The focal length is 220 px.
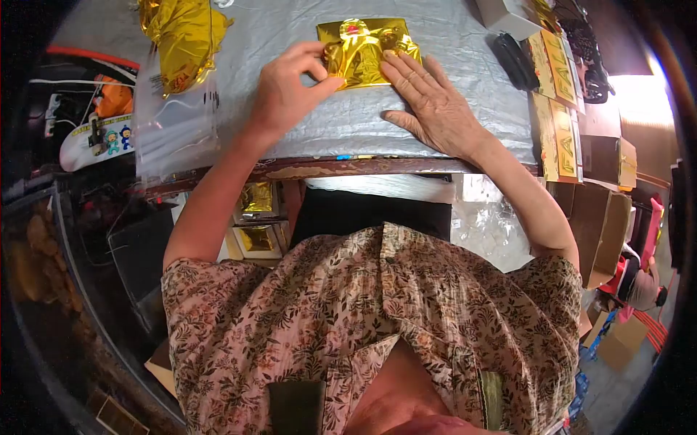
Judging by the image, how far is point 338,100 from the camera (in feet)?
0.916

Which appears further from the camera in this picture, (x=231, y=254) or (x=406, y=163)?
(x=231, y=254)

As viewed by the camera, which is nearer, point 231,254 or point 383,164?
point 383,164

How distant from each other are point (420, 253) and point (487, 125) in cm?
22.8

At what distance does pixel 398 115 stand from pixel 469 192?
75.2cm

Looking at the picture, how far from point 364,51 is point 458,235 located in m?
1.066

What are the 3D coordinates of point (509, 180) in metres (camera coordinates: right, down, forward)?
(0.214, -0.046, 0.228)

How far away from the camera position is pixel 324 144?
28.9cm

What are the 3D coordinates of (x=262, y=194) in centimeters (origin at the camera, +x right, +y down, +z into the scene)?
(-30.9, -8.5, 81.7)

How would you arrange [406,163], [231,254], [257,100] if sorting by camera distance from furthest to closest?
1. [231,254]
2. [406,163]
3. [257,100]

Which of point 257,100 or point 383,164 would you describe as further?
point 383,164

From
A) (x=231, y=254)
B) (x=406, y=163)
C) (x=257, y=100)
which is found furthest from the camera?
(x=231, y=254)

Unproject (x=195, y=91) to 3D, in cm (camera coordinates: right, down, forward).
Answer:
(-25.2, -21.3, 27.2)

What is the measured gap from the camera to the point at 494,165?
23.2 cm

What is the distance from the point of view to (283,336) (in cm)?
18.6

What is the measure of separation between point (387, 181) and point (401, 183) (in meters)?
0.032

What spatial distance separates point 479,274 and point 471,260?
0.036 metres

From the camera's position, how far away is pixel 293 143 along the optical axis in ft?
0.951

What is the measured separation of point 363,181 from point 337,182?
0.055 m

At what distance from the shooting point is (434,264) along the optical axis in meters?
0.273

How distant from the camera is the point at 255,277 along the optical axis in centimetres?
31.9

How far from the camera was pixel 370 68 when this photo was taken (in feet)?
0.885

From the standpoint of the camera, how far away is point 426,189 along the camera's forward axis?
463mm
